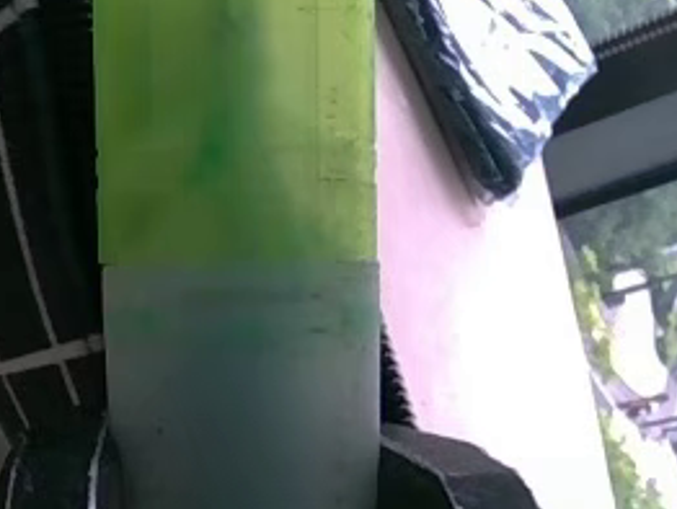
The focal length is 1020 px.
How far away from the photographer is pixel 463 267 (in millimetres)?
536

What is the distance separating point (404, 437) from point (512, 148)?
46.4cm

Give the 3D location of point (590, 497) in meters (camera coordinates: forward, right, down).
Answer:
(0.591, 0.138, 0.137)

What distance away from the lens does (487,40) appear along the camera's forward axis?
22.17 inches

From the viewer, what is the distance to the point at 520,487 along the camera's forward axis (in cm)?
8.2

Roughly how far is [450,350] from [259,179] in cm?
40.1

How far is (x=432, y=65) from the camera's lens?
521mm

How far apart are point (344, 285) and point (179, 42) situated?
1.04 inches

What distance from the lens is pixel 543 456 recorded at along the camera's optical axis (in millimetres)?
551

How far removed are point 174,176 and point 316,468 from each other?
29 millimetres

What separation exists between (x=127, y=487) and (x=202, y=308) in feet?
0.058

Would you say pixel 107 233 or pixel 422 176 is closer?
pixel 107 233

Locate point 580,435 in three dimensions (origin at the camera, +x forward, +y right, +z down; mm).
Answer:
(614, 137, 106)

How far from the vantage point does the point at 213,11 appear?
0.304ft

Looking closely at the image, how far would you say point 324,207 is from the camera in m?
0.093

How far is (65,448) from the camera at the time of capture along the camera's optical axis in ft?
0.280

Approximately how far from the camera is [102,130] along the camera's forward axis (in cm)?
9.3

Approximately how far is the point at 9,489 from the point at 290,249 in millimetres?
32

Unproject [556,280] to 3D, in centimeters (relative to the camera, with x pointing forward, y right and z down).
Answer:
(66.4, 13.2, 1.7)
